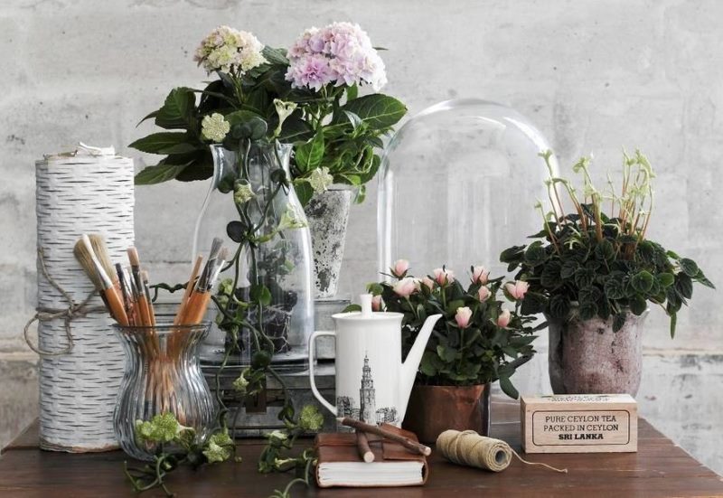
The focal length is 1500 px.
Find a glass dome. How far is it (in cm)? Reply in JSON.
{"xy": [460, 186], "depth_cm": 298.7}
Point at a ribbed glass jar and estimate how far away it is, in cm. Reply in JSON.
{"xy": [162, 383], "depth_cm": 234.5}
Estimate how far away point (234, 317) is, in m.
2.46
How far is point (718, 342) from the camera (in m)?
3.37
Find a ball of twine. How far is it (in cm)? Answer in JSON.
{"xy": [480, 451], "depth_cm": 229.2}
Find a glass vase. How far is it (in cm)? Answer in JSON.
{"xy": [259, 261], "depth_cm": 251.6}
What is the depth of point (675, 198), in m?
3.35
